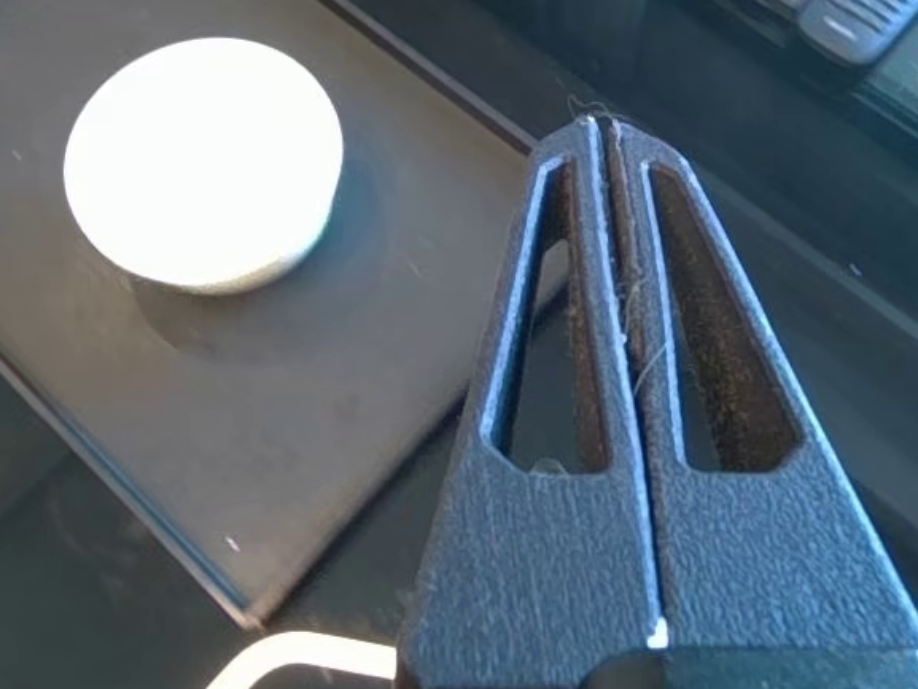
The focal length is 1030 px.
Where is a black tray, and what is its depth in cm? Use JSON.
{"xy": [247, 404], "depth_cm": 45.6}
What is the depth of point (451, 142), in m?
0.513
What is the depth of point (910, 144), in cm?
52.1
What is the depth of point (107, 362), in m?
0.466
